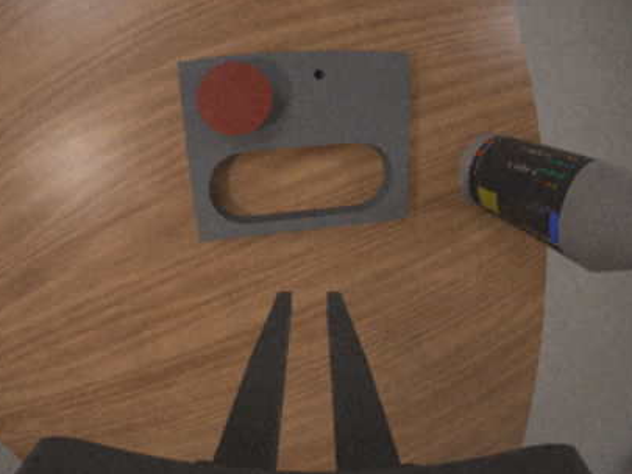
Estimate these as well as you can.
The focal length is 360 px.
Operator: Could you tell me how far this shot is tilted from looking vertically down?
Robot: 25°
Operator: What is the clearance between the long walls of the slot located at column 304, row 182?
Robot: 0.050 meters
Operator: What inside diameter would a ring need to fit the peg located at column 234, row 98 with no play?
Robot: 0.044 meters
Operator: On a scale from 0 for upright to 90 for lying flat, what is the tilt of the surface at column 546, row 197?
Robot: 0°
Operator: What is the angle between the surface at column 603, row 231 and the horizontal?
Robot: 62°
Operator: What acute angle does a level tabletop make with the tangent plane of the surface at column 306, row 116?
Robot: 0°
